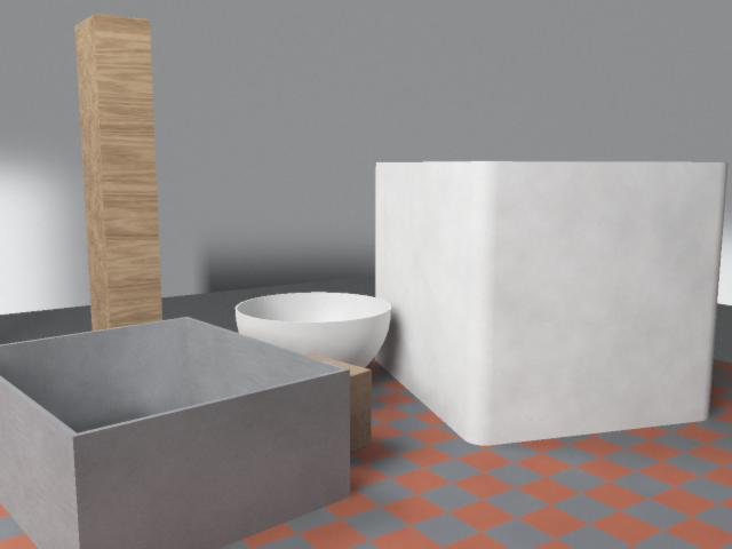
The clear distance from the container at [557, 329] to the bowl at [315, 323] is 0.7 centimeters.
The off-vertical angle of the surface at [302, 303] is 6 deg.
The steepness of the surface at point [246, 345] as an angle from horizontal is 90 deg.
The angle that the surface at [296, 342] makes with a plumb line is 11 deg.
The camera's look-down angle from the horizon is 9 deg.
